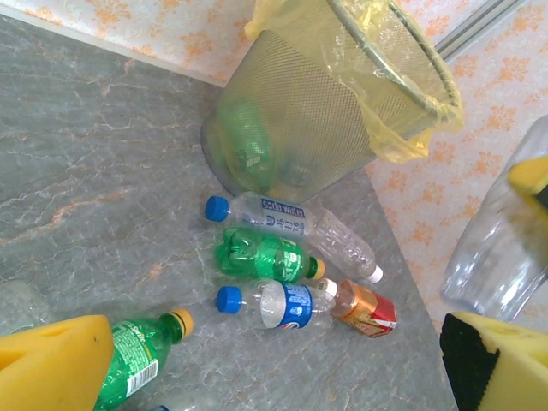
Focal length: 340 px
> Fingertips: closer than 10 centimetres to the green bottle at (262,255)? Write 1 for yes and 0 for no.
0
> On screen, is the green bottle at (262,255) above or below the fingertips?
above
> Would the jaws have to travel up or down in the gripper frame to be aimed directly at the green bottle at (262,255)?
down
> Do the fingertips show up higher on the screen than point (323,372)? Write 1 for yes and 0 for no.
1
